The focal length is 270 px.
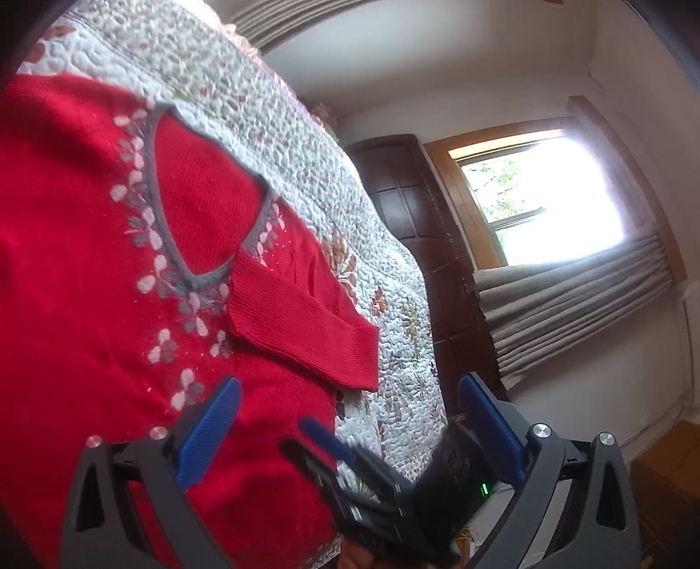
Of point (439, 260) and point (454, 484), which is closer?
point (454, 484)

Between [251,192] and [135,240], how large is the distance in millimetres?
148

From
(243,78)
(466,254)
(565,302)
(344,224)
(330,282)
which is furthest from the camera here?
(466,254)

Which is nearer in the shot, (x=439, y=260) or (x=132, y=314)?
(x=132, y=314)

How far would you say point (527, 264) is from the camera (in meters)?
1.11

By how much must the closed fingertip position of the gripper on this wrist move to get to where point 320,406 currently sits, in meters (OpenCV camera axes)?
(-0.035, 0.092, 0.166)

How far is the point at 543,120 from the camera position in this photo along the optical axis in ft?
4.17

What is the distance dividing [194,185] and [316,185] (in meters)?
0.23

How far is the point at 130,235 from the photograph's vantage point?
5.15 inches

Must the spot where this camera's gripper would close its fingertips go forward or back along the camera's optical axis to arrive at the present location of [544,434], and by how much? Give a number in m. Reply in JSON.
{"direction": "back", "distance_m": 0.067}

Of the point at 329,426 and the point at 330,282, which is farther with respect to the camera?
the point at 330,282

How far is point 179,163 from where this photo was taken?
17.0 centimetres

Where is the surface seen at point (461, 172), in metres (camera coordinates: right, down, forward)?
(0.727, -0.815, 1.501)

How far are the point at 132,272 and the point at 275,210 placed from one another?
18.8 cm

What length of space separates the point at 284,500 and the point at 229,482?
0.07 metres

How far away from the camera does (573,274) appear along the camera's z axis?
3.350 feet

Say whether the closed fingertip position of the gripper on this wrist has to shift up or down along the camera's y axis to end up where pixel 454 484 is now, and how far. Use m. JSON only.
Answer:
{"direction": "down", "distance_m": 0.086}

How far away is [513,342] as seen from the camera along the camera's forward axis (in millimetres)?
1101

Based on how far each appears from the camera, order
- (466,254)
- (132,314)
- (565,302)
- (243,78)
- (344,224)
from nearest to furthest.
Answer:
(132,314) → (243,78) → (344,224) → (565,302) → (466,254)

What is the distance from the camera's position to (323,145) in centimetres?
42.7

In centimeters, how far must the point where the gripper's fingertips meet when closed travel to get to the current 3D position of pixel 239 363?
11.8

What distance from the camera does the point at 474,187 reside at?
1.56 meters

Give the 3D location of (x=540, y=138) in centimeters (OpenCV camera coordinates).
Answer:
(142.7, -119.5, 135.9)

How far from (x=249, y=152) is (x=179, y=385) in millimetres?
255

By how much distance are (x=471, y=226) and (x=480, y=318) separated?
21.83 inches

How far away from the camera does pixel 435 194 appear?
144.6cm

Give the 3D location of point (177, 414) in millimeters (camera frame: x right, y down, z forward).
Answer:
(-113, 76, 138)
